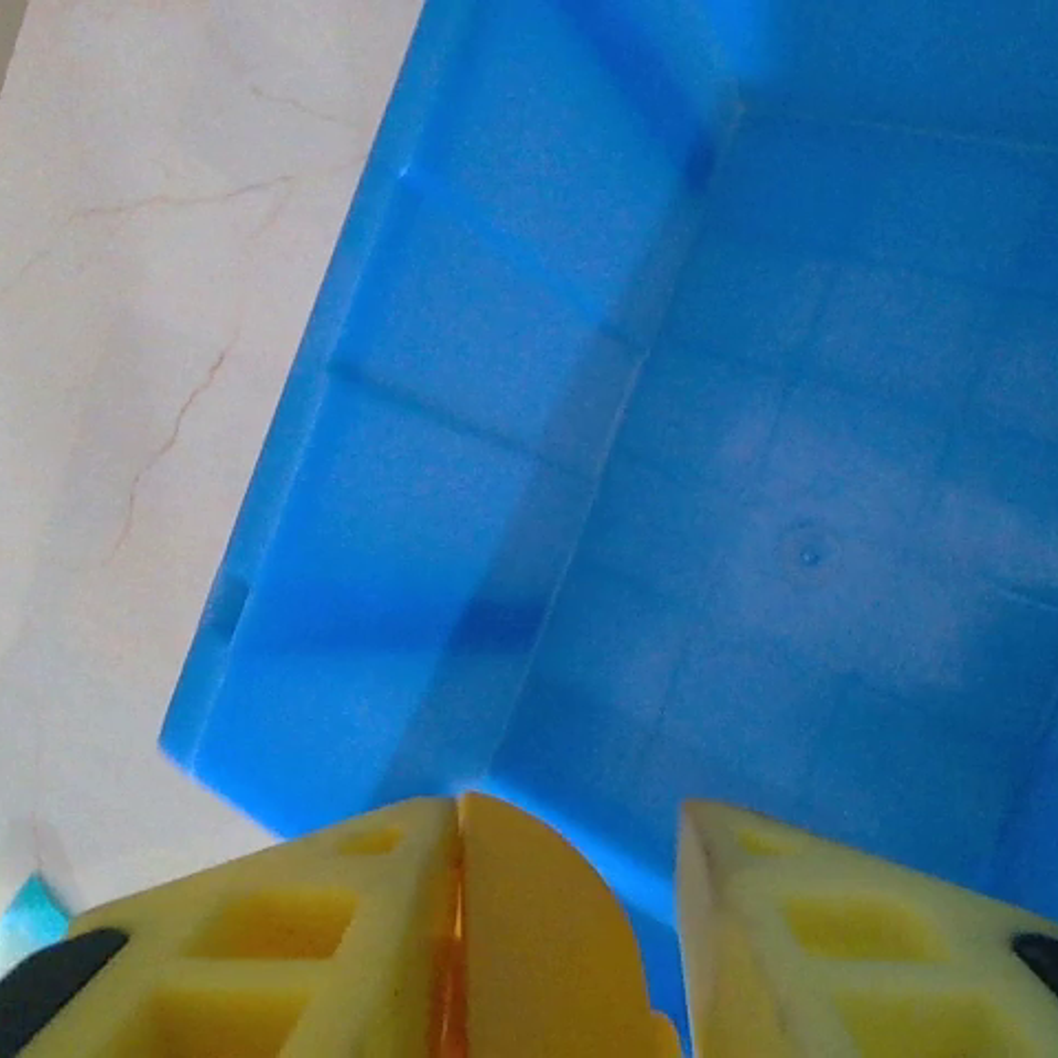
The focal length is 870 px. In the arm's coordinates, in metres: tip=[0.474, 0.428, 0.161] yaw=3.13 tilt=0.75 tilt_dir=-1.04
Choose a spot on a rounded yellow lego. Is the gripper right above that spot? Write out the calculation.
Rounded yellow lego: at (527, 926)
Where the gripper would land: (570, 838)
Gap right in the image ≈ 0.000 m
Gap up in the image ≈ -0.006 m
Image right, in the arm's axes = (cos(yaw), sin(yaw)) = (cos(3.13), sin(3.13)) = (-1.000, 0.012)
Image up, in the arm's axes = (-sin(yaw), cos(yaw)) = (-0.012, -1.000)
Move = gap right × image right + gap up × image up = 0.000 × (-1.000, 0.012) + (-0.006) × (-0.012, -1.000) = (0.000, 0.006) m
New position = tip + move = (0.474, 0.428) + (0.000, 0.006) = (0.474, 0.434) m
Distance to move = √(0.000² + 0.006²) = 0.006 m
Lined up (within 0.02 m)? 0.006 < 0.02, so yes
